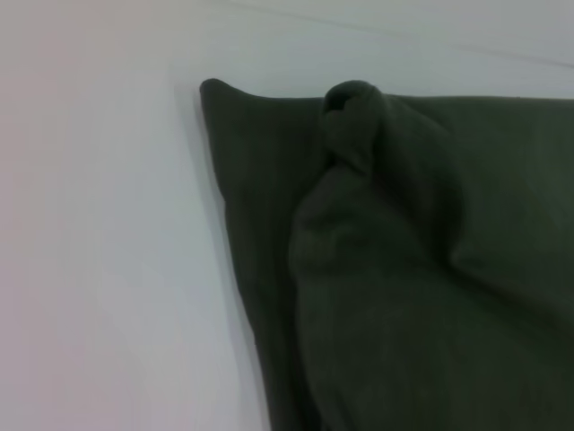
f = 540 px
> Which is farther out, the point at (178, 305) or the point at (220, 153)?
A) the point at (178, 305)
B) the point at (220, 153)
B
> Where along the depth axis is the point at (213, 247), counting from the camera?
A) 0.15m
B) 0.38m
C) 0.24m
C
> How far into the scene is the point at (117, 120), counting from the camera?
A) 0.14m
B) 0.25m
B
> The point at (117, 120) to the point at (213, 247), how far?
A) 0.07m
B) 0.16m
A
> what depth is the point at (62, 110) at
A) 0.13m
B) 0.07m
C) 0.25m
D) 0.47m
C
